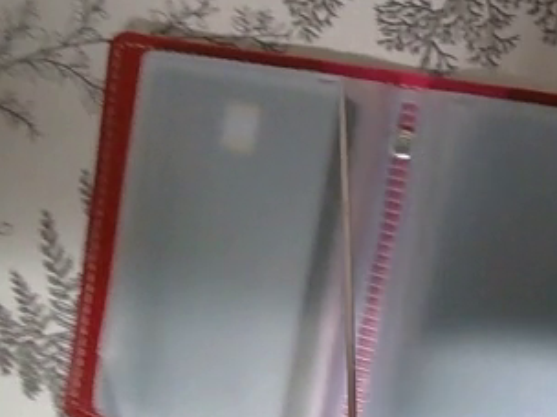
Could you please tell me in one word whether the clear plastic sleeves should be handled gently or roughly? Gently
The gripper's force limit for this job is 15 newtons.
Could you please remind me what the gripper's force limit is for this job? It is 15 newtons.
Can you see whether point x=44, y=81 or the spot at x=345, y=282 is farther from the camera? point x=44, y=81
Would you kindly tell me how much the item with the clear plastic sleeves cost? Sorry, I can't tell its price from the photo.
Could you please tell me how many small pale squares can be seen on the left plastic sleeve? Just one.
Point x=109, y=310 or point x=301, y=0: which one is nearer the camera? point x=301, y=0
